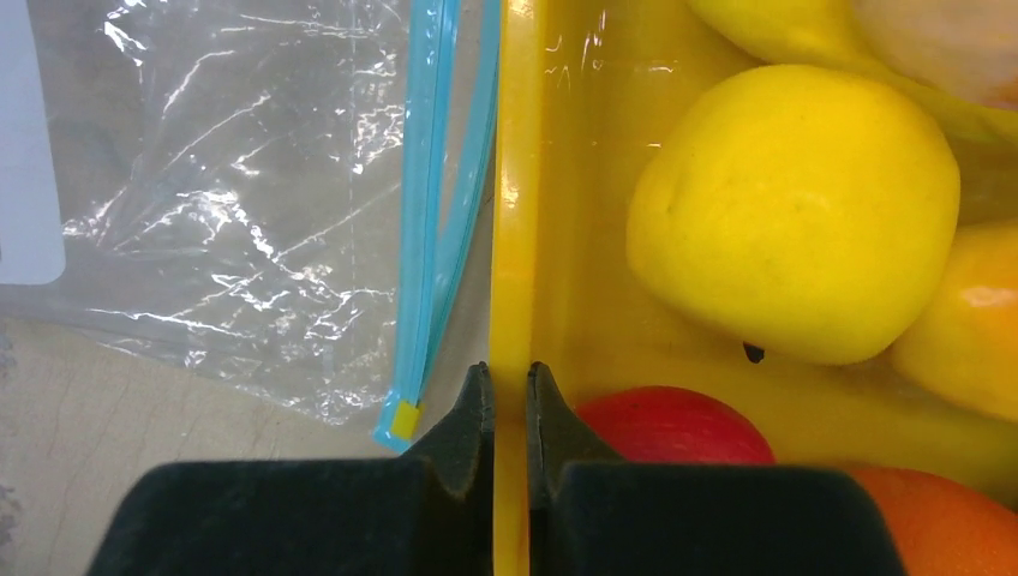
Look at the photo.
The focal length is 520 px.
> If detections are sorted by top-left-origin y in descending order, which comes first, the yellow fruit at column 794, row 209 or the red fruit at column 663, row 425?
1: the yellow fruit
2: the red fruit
2
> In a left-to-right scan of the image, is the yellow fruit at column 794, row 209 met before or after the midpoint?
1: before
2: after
2
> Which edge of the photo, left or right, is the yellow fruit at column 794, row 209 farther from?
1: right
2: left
2
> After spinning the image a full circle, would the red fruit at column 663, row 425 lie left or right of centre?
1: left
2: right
2
